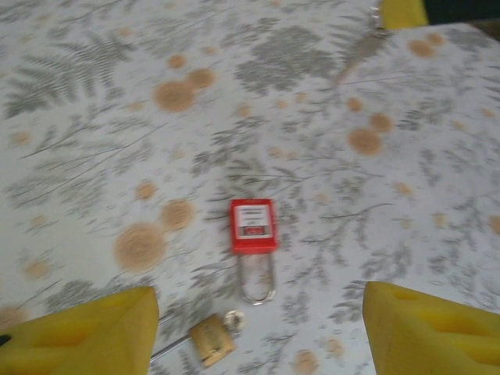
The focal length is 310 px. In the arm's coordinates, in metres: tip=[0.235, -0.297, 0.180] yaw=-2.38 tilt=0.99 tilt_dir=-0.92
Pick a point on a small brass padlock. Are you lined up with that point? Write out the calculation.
Small brass padlock: pixel (211, 336)
Where the gripper would land if lowered vertically: (227, 337)
Gap right in the picture: about -0.012 m
Gap up in the picture: about 0.000 m
Picture right, in the arm's axes = (cos(yaw), sin(yaw)) = (cos(-2.38), sin(-2.38)) = (-0.724, -0.690)
Picture up, in the arm's axes = (-sin(yaw), cos(yaw)) = (0.690, -0.724)
Move = gap right * picture right + gap up * picture up = -0.012 * (-0.724, -0.690) + 0.000 * (0.690, -0.724) = (0.009, 0.008) m
Target = tip + move = (0.235, -0.297) + (0.009, 0.008) = (0.244, -0.289) m
Distance to move = sqrt(0.009^2 + 0.008^2) = 0.012 m
Lined up (within 0.02 m)? 0.012 < 0.02, so yes
